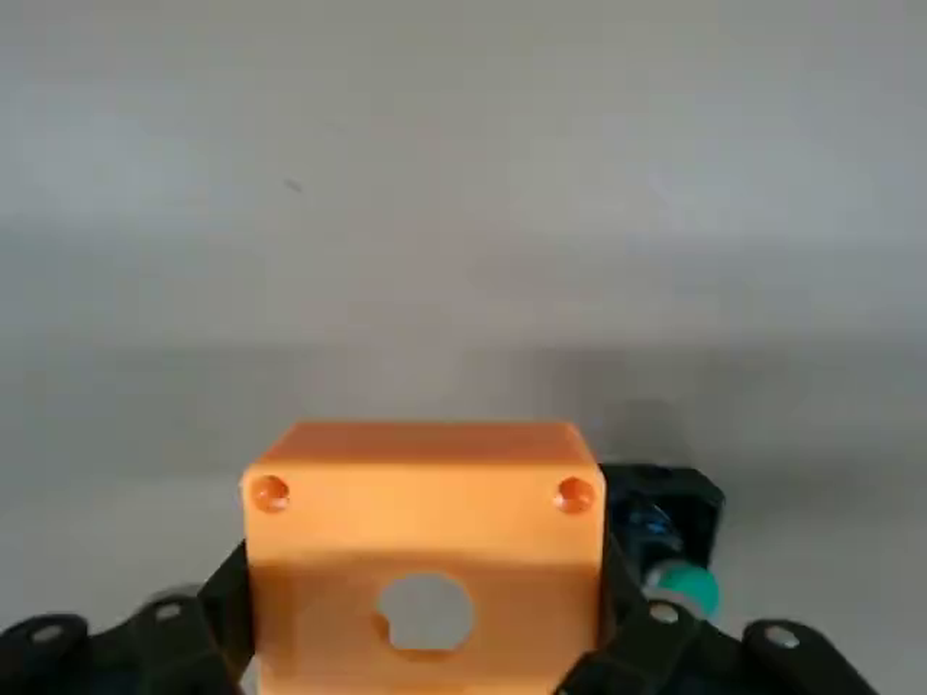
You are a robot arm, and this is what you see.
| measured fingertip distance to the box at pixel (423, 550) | 4.0 cm |
